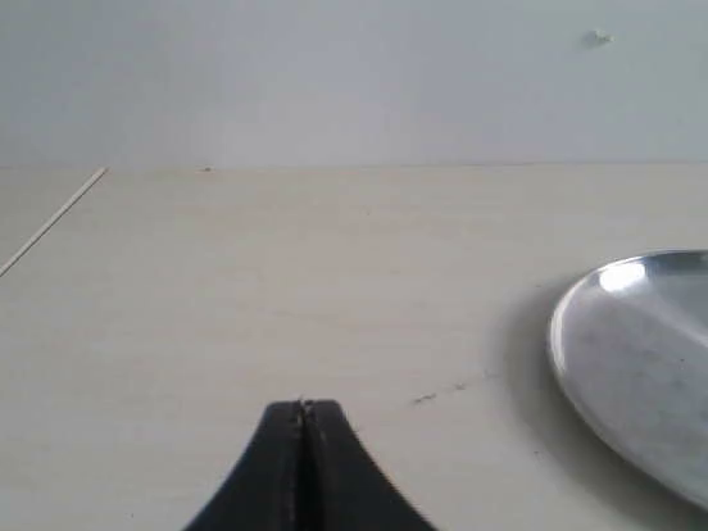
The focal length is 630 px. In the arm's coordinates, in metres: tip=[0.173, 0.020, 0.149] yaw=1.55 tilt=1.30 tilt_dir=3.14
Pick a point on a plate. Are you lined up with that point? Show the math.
Plate: at (645, 359)
Going straight down, the gripper lands: below the image
Error right in the image ≈ 0.207 m
Error up in the image ≈ 0.214 m
Image right, in the arm's axes = (cos(yaw), sin(yaw)) = (cos(1.55), sin(1.55)) = (0.021, 1.000)
Image up, in the arm's axes = (-sin(yaw), cos(yaw)) = (-1.000, 0.021)
Move = error right × image right + error up × image up = 0.207 × (0.021, 1.000) + 0.214 × (-1.000, 0.021) = (-0.210, 0.211) m
New position = tip + move = (0.173, 0.020) + (-0.210, 0.211) = (-0.037, 0.231) m
Distance to move = √((-0.210)² + 0.211²) = 0.298 m
Lined up (within 0.02 m)? 0.298 ≥ 0.02, so no
